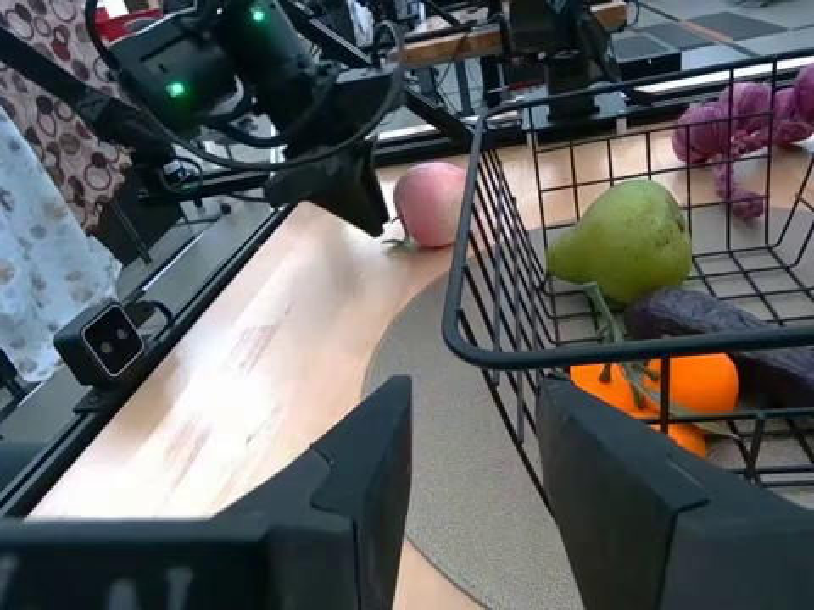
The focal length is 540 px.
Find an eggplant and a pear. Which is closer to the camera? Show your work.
Eggplant: at (794, 375), depth ≈ 23.8 cm
Pear: at (624, 248), depth ≈ 32.9 cm
Comparison: 23.8 < 32.9
Closer: eggplant
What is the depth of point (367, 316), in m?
0.431
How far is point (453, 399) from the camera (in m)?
0.328
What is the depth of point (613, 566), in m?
0.073
